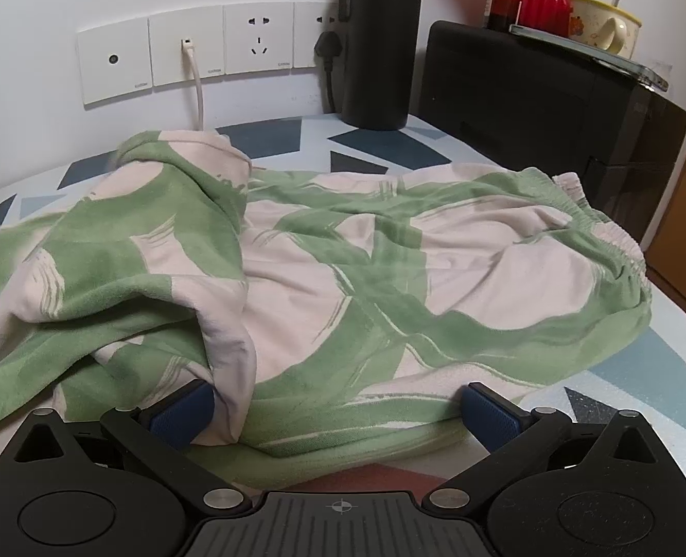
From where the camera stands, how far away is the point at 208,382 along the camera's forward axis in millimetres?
114

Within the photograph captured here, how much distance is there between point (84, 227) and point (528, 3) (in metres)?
0.522

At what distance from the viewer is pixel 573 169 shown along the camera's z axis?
0.318m

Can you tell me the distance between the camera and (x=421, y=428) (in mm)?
140

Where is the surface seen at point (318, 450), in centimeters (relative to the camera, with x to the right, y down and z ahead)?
(-0.9, 6.5, 13.7)

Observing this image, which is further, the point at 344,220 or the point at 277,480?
the point at 344,220

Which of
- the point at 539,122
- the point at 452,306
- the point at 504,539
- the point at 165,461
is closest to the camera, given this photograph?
the point at 504,539

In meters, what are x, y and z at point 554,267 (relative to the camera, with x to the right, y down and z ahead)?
(0.123, -0.008, 0.202)

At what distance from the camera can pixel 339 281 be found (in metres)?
0.213

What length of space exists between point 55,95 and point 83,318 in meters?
0.366

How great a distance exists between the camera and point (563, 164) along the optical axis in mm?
327

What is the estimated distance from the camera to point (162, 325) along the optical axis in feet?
0.416

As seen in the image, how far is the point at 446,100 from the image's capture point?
44.4 centimetres

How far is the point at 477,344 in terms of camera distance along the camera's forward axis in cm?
17.6

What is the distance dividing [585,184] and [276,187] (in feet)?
0.938

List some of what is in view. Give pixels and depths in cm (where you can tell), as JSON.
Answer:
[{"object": "patterned tabletop", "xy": [664, 399]}, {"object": "gathered elastic band", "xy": [608, 230]}, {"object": "green-and-cream garment", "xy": [355, 266], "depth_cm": 22.8}]

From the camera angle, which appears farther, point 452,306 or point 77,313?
point 452,306

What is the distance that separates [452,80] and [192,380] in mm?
458
